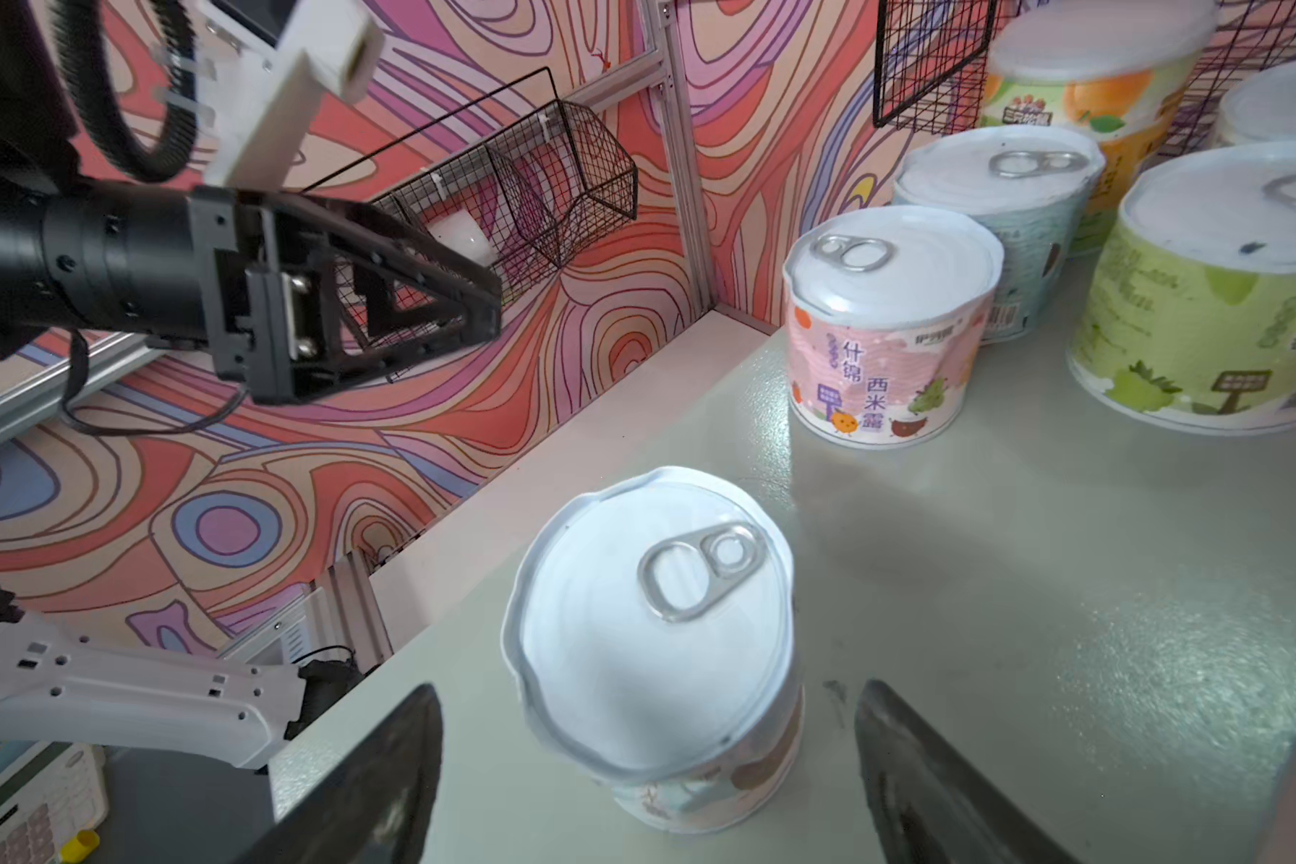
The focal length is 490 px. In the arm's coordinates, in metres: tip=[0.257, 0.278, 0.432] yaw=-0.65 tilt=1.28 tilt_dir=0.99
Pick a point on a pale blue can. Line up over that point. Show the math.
Pale blue can: at (1008, 217)
Going straight down, the gripper lands at: (648, 730)
Error right in the image ~ 0.149 m
Error up in the image ~ 0.156 m
Image right, in the arm's axes = (cos(yaw), sin(yaw)) = (cos(-0.65), sin(-0.65)) = (0.796, -0.605)
Image up, in the arm's axes = (-sin(yaw), cos(yaw)) = (0.605, 0.796)
Move = error right * image right + error up * image up = 0.149 * (0.796, -0.605) + 0.156 * (0.605, 0.796) = (0.213, 0.034) m
Goal = tip + move = (0.257, 0.278) + (0.213, 0.034) = (0.470, 0.312) m
Length of the move = sqrt(0.213**2 + 0.034**2) = 0.216 m
Already lined up (within 0.02 m)? 0.216 >= 0.02, so no
